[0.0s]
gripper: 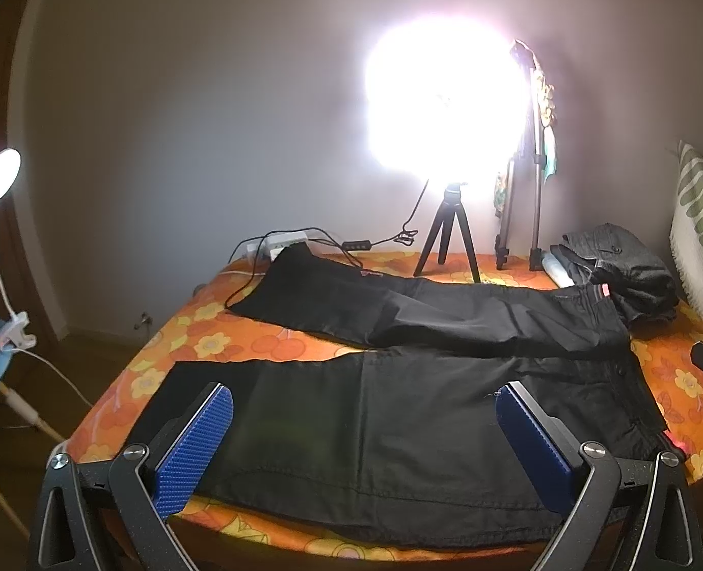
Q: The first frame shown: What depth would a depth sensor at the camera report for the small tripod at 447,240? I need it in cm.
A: about 61.8 cm
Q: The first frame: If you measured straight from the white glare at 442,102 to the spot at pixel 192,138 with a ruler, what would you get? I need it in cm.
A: about 60.7 cm
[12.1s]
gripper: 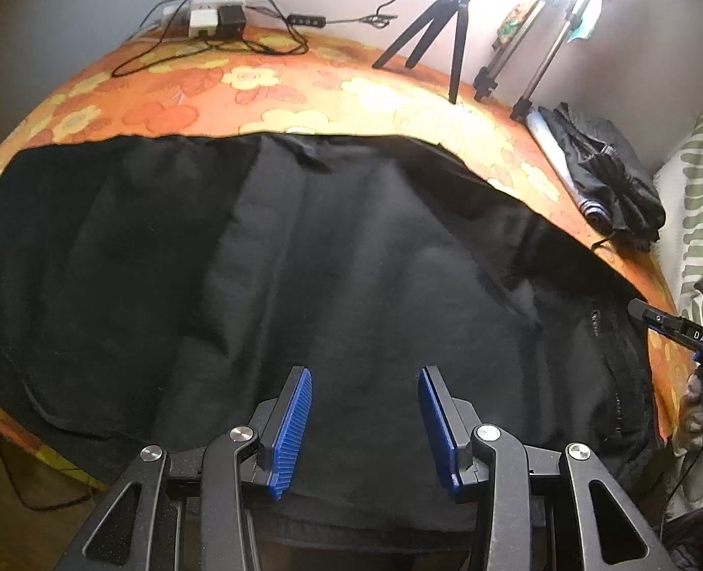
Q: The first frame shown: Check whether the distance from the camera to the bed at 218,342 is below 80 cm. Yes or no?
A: yes
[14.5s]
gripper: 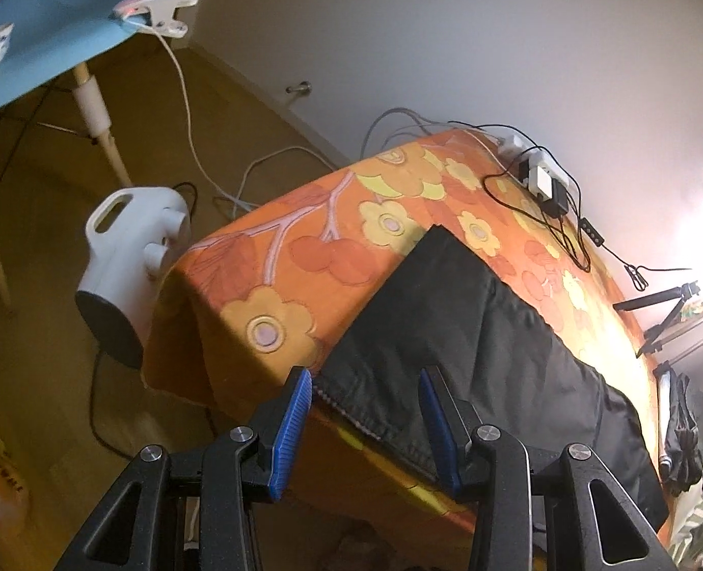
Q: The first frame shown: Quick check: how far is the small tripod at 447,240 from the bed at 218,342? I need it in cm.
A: about 47.5 cm
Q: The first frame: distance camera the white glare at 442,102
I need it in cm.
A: about 52.6 cm
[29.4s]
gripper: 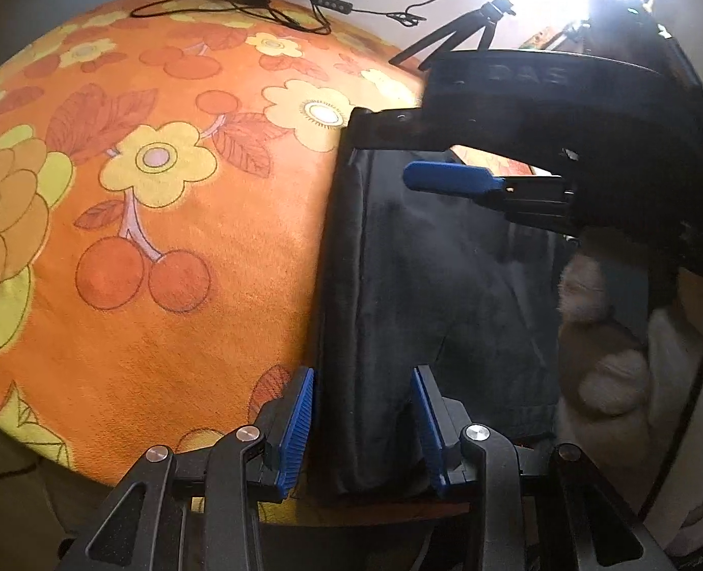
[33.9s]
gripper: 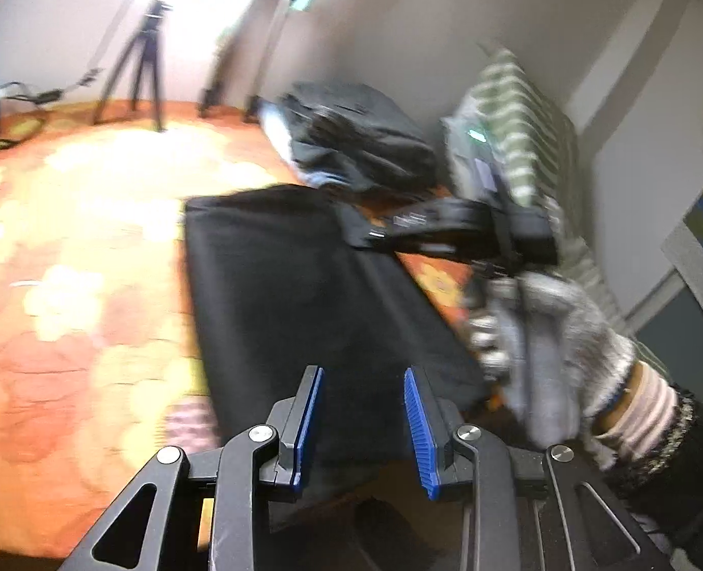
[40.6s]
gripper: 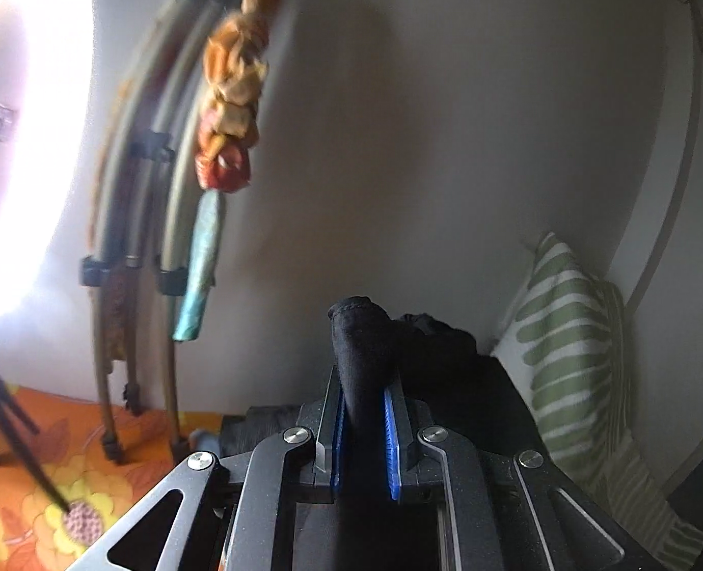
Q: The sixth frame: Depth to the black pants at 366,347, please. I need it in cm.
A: about 10.4 cm
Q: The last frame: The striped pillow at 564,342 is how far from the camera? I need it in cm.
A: about 43.7 cm
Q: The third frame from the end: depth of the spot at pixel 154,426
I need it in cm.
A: about 9.0 cm
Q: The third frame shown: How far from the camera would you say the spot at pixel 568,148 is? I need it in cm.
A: about 47.9 cm
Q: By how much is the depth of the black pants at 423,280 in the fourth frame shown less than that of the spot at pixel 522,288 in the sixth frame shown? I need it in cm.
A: 34.7 cm
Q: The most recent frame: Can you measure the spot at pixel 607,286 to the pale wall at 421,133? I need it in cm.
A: about 71.5 cm
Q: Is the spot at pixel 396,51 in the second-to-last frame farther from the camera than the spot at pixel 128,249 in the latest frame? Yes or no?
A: yes
